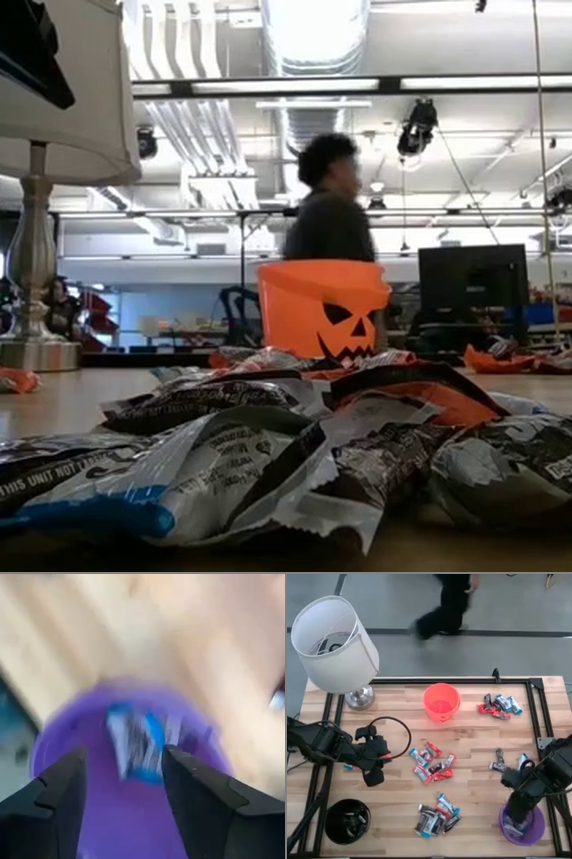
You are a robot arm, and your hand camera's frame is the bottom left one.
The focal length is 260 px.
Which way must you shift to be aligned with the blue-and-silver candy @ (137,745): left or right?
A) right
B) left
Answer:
A
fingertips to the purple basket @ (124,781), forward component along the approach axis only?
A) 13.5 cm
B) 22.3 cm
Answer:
A
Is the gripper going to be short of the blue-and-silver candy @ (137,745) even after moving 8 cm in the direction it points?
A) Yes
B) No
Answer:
A
